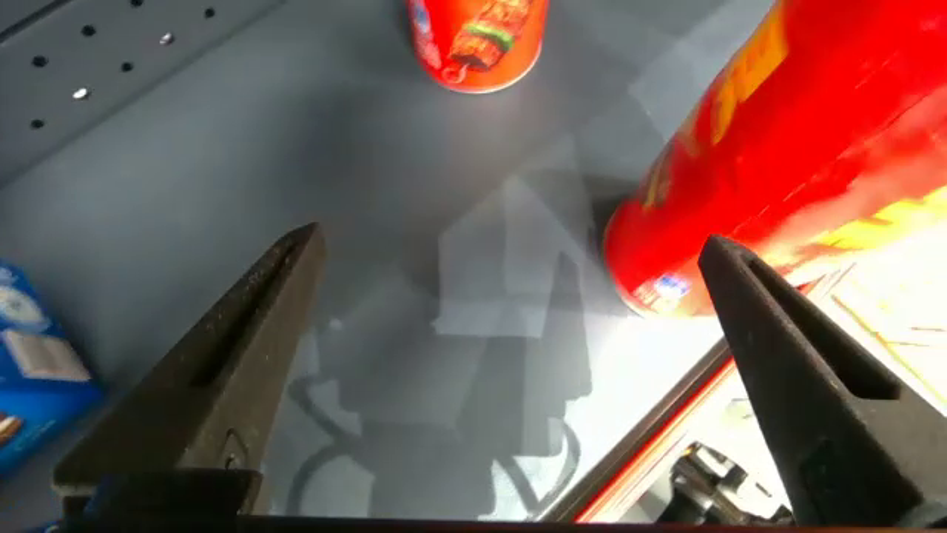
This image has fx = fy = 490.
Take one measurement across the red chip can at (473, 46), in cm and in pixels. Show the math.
Actual size ≈ 6.3 cm
Edge pixels: (415, 46), (540, 46)
Size in the image = 540 − 415 = 125 px
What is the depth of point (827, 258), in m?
0.133
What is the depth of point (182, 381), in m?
0.080
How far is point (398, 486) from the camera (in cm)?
19.9
